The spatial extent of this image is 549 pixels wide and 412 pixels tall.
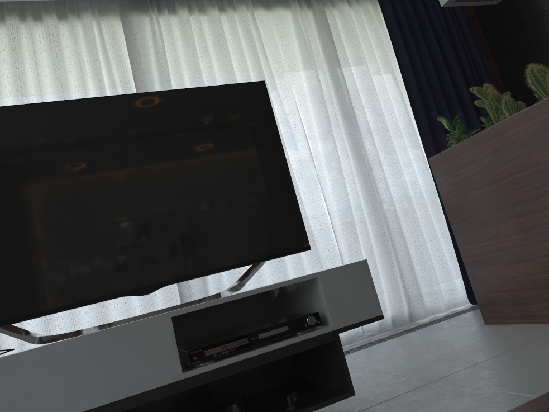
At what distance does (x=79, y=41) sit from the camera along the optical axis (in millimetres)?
3156

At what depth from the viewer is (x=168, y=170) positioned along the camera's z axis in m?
1.76

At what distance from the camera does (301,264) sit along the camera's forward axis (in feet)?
10.7

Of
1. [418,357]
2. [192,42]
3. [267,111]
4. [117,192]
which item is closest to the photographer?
[117,192]

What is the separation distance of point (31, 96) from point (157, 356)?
2257 mm

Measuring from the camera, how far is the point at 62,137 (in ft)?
5.47

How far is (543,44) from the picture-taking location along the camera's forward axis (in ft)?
12.1

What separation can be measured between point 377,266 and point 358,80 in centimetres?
144

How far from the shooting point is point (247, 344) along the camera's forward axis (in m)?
1.51

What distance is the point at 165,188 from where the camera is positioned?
1743 mm

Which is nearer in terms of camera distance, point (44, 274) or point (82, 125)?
point (44, 274)

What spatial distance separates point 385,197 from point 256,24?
1580 millimetres

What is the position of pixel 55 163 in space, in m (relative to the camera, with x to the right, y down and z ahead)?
(-0.73, -0.14, 1.64)

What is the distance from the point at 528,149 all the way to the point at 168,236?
1.67 meters

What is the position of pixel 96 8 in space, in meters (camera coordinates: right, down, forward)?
(-1.18, -1.31, 3.19)

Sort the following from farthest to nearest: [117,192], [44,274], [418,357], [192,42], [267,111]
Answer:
[192,42]
[418,357]
[267,111]
[117,192]
[44,274]

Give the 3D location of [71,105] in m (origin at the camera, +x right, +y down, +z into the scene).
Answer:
(-0.71, -0.35, 1.70)

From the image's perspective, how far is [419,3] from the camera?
4070 mm

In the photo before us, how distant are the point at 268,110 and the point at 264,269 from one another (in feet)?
4.89

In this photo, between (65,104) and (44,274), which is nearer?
(44,274)

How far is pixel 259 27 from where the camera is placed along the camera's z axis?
3609 mm

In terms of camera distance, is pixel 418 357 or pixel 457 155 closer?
pixel 418 357

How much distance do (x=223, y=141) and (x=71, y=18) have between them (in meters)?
1.99
